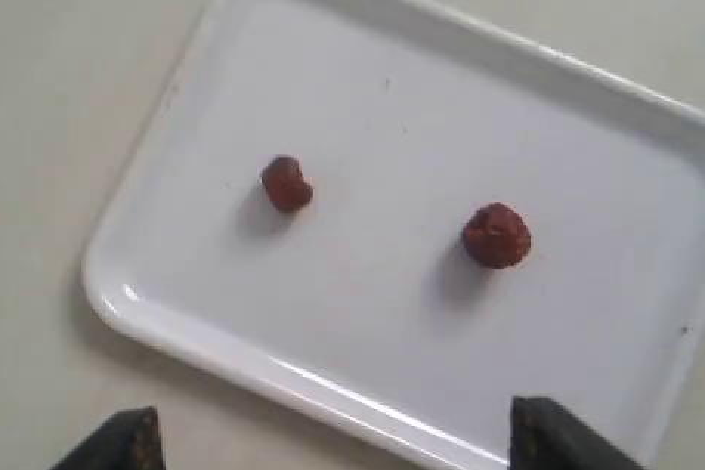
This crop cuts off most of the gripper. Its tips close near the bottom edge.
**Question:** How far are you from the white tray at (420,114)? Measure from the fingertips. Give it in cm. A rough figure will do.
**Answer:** 24 cm

